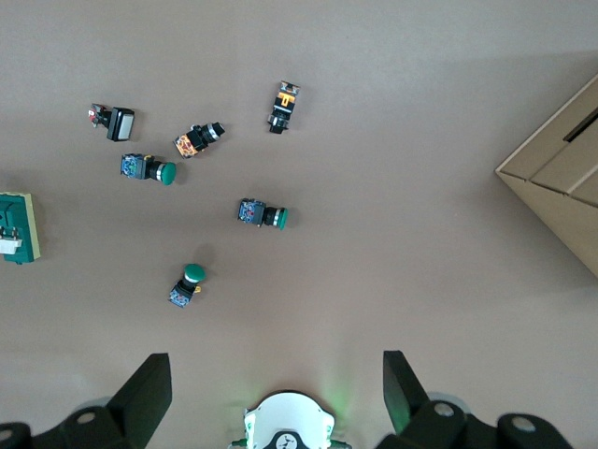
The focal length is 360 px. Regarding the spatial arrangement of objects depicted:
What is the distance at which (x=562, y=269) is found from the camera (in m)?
0.65

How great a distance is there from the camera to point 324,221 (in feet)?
2.05

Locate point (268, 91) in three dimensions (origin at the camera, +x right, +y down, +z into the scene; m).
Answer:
(-0.050, -0.208, 0.558)

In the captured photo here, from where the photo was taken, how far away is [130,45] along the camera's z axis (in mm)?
540

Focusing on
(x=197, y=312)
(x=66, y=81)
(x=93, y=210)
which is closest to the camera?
(x=66, y=81)

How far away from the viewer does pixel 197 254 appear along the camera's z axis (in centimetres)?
65.2

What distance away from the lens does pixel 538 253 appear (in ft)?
2.09

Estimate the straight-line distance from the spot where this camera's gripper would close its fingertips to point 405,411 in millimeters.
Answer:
65

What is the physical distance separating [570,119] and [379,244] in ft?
1.10

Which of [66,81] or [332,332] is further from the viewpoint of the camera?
[332,332]

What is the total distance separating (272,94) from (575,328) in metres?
0.71

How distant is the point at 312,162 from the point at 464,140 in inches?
9.70

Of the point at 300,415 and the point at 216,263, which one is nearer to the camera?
the point at 216,263

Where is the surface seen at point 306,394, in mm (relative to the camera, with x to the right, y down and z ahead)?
(12, 351, 752)

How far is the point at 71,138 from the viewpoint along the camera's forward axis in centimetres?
58.8

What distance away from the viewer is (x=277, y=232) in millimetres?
634

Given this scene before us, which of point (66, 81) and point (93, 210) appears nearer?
point (66, 81)

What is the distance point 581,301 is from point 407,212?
0.38m

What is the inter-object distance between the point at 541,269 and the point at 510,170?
0.719ft

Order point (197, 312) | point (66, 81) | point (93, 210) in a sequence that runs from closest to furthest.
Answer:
point (66, 81) < point (93, 210) < point (197, 312)

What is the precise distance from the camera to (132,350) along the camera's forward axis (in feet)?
2.38

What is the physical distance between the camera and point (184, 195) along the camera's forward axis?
616 mm

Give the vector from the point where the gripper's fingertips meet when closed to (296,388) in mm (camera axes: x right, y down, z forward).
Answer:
(1, 278, 584)

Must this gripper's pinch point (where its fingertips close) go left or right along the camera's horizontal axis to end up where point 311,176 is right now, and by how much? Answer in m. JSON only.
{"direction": "right", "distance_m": 0.028}

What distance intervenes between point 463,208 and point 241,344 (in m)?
0.49

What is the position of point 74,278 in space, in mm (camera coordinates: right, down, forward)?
(-426, 98, 673)

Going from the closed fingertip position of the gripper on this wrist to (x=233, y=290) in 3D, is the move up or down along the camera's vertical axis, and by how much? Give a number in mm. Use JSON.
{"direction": "down", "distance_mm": 60}
